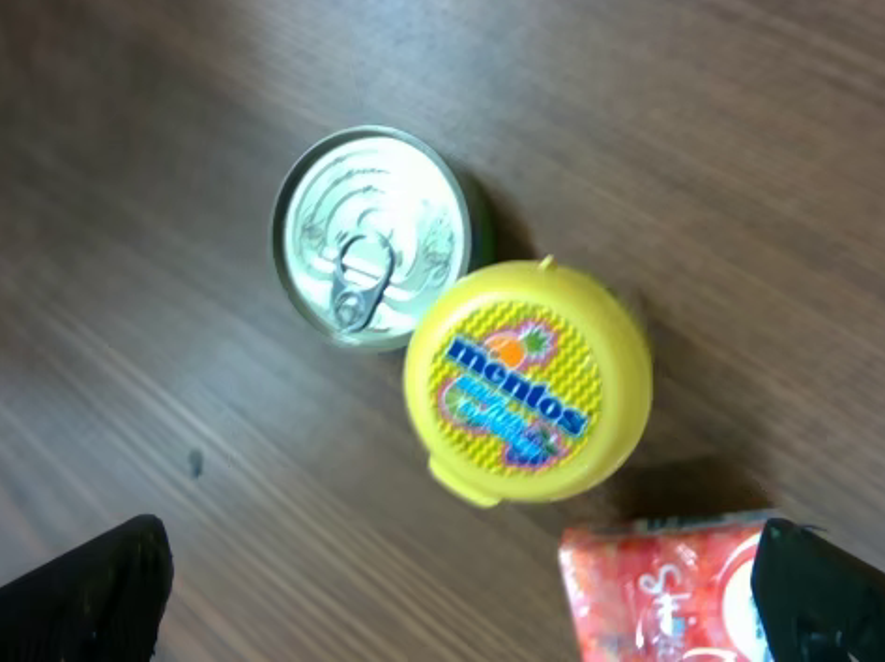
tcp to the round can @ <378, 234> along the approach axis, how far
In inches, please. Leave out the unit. 5.0
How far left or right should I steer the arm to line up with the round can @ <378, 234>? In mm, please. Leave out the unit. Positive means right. -29
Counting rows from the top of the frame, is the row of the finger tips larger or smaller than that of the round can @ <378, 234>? larger
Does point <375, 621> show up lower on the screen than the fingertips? yes
